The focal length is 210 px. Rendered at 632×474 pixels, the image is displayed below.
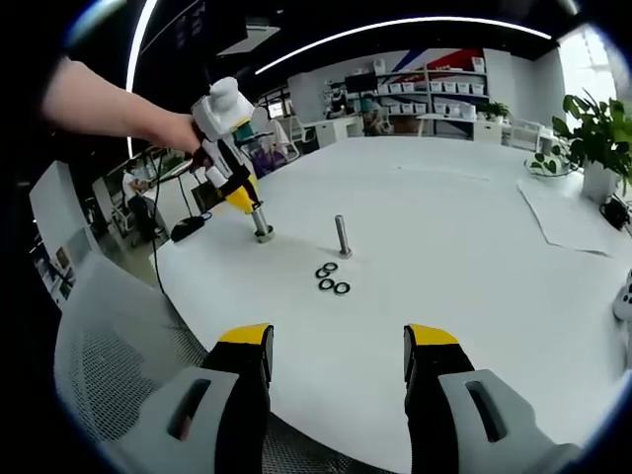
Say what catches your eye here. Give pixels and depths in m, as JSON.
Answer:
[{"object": "stud", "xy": [344, 237], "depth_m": 0.269}, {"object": "metal cylinder", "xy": [261, 224], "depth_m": 0.345}, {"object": "washers", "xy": [326, 284], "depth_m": 0.248}]

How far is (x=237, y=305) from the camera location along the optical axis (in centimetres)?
24.3

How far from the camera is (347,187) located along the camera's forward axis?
492 millimetres

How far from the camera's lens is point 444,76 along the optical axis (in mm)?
3210

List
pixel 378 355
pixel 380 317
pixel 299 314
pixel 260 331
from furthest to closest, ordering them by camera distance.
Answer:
pixel 299 314 → pixel 380 317 → pixel 378 355 → pixel 260 331

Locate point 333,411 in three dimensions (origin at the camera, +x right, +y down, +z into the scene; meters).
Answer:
(0.004, 0.142, 0.125)

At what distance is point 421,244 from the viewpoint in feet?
0.894

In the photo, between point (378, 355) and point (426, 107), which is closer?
point (378, 355)

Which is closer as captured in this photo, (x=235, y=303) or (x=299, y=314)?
(x=299, y=314)

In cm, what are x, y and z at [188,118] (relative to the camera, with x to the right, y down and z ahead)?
(-20.7, -17.4, 21.7)

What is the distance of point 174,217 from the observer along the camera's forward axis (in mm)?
1843

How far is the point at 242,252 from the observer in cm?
34.5

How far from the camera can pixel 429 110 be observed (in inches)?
155.15

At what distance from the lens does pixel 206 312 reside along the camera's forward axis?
239 millimetres

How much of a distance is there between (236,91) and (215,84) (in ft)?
0.108

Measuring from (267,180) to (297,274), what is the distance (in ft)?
1.733

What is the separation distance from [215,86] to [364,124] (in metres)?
4.135
